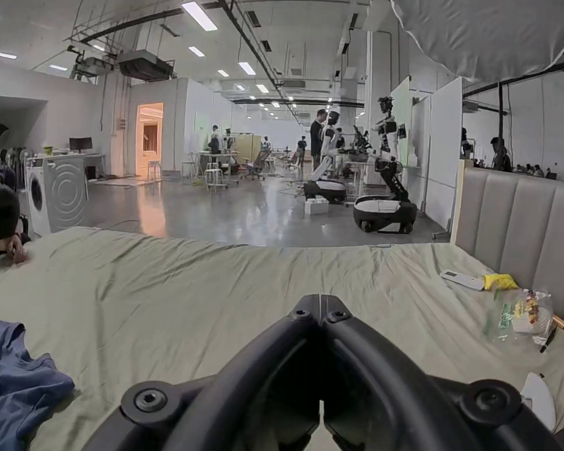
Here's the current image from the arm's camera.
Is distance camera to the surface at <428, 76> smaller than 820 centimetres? yes
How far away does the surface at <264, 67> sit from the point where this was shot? 651 centimetres
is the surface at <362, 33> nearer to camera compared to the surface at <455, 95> no
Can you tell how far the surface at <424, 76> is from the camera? 500 centimetres
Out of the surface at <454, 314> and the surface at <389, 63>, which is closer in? the surface at <454, 314>
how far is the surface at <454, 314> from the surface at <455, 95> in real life 257 centimetres
